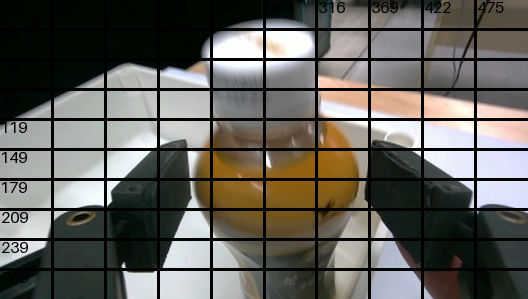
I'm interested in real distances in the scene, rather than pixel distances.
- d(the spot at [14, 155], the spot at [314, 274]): 26.8 cm
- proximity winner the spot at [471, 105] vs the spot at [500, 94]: the spot at [471, 105]
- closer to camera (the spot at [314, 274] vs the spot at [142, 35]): the spot at [314, 274]
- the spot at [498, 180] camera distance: 22.7 cm
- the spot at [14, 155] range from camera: 23.0 cm
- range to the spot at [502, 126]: 30.2 cm
